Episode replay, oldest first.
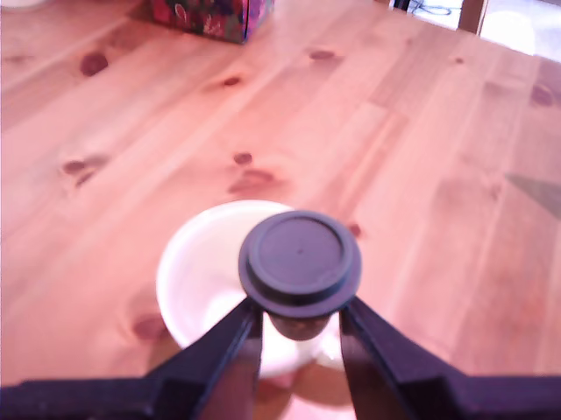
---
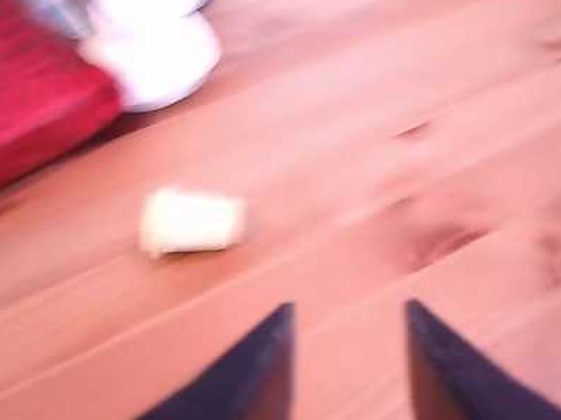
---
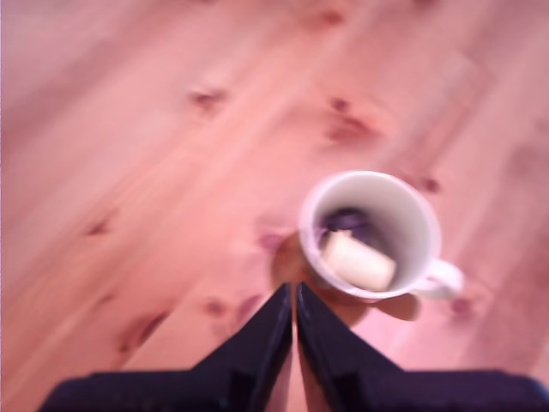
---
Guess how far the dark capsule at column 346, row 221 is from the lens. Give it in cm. 28.6 centimetres.
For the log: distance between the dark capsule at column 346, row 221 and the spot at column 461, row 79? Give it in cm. 21.2 centimetres.
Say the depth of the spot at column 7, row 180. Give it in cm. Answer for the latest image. 31.6 centimetres.
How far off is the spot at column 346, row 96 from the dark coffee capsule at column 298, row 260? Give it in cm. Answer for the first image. 31.8 centimetres.
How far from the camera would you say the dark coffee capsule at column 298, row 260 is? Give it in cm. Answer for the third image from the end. 10.1 centimetres.
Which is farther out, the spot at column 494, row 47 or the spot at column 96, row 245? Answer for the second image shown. The spot at column 494, row 47.
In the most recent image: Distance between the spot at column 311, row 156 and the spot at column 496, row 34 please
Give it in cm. 24.9 centimetres.
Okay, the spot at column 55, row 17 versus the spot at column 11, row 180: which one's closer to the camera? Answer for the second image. The spot at column 11, row 180.
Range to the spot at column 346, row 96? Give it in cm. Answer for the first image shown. 38.7 centimetres.
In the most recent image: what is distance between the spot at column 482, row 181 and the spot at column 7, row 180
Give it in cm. 40.1 centimetres.
